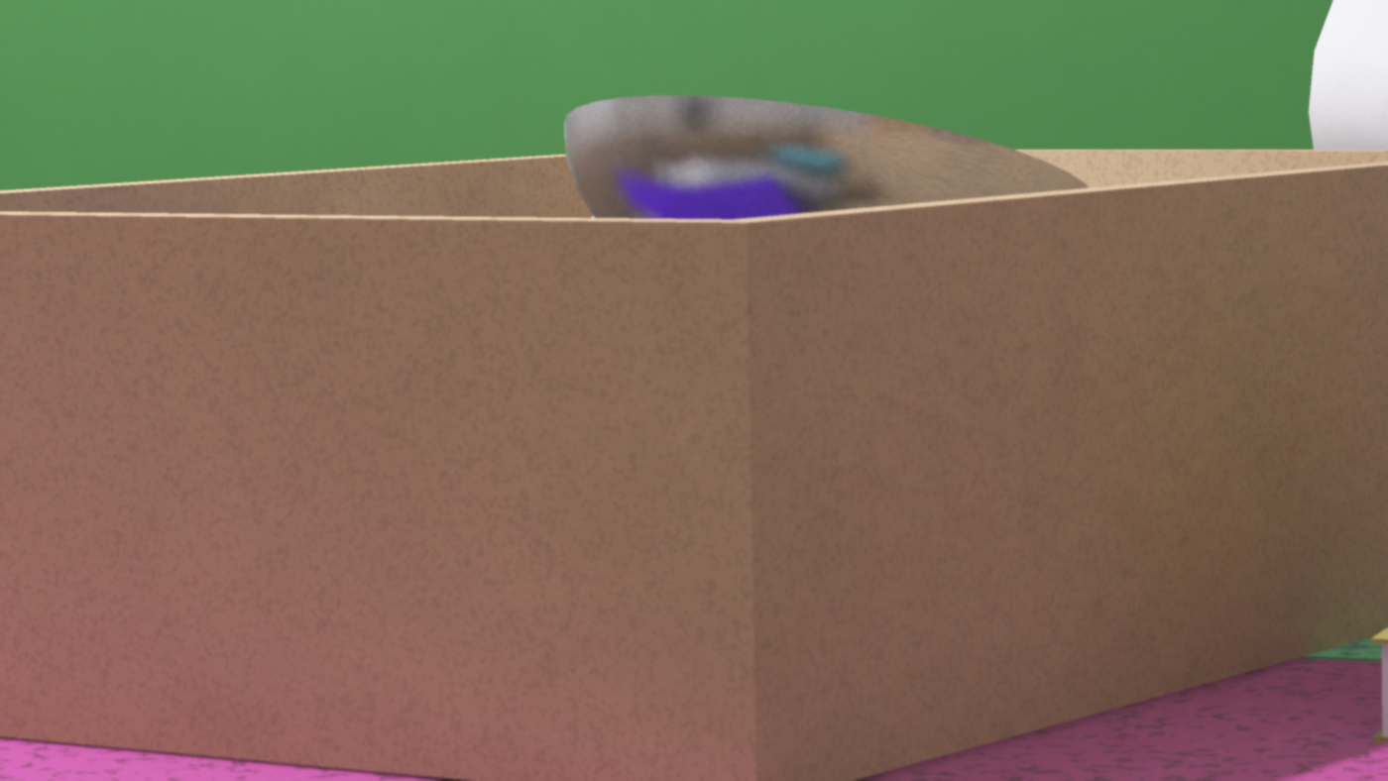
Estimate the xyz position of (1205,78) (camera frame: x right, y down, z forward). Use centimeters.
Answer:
(20.3, -12.4, 189.3)

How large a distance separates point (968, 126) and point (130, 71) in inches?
13.70

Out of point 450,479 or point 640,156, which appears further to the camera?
point 640,156

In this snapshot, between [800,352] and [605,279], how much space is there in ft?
0.14

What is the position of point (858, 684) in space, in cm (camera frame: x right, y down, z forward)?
(3.5, 6.2, 100.9)

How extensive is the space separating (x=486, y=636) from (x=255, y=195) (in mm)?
310

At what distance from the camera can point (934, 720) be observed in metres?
1.04

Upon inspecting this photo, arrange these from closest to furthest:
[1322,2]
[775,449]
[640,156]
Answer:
[775,449]
[640,156]
[1322,2]

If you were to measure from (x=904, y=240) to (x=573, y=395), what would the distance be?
8.1 cm

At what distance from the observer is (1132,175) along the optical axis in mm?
1362

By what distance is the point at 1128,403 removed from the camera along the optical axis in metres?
1.10

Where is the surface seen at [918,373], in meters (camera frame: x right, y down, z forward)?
(0.048, -0.004, 1.026)

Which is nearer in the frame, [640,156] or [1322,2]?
[640,156]

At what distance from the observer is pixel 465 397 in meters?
1.01

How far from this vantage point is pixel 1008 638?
1.06 metres

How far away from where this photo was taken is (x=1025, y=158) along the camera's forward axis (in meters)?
1.15

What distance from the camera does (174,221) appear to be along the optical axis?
105.3cm

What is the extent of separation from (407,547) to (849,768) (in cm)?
10.6

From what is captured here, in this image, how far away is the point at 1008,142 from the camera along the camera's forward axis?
6.260 ft

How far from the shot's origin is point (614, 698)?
1.00m

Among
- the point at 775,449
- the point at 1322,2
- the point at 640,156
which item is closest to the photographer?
the point at 775,449

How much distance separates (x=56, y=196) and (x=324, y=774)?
250mm
